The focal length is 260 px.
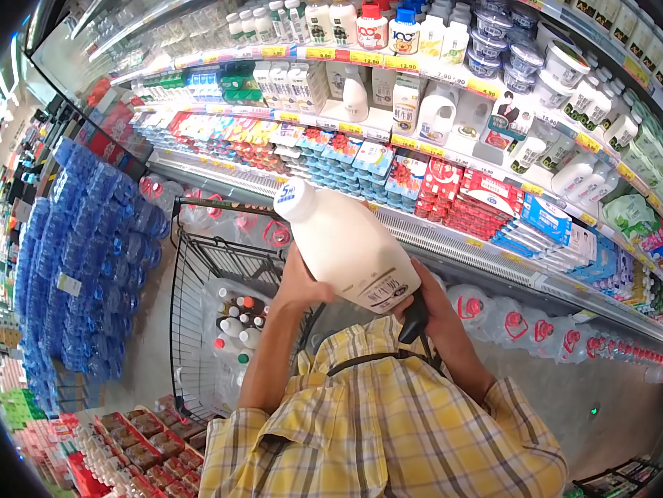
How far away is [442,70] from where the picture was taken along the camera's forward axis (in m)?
0.470

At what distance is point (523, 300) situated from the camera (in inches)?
39.94

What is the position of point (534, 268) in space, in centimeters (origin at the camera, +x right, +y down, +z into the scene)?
(99.6, 10.5, 96.2)

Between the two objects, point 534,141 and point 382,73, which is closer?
point 534,141

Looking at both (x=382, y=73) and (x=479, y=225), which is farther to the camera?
(x=479, y=225)

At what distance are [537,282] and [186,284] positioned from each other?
1.607m

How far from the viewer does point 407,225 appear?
1.148 meters

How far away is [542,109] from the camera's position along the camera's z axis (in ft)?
1.287

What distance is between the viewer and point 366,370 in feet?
1.276

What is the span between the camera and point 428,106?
627 millimetres

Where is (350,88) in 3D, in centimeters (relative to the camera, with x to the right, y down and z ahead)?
(5.3, -50.4, 68.4)

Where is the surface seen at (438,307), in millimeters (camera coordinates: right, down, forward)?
(161, 90, 355)

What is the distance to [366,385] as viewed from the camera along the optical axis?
0.342m

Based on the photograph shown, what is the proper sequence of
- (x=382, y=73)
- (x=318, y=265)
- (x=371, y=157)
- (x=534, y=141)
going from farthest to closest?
(x=371, y=157), (x=382, y=73), (x=534, y=141), (x=318, y=265)

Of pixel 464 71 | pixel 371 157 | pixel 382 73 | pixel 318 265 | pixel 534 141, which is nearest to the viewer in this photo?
pixel 318 265

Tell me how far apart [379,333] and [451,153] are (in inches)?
25.07

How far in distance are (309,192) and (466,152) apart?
75.2cm

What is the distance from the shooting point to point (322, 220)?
0.259 meters

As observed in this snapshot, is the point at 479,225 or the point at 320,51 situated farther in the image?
the point at 479,225

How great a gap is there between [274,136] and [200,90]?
18.34 inches

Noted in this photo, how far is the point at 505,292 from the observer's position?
107.4 centimetres

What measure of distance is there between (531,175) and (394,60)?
24.18 inches

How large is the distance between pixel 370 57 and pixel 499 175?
58.0 centimetres
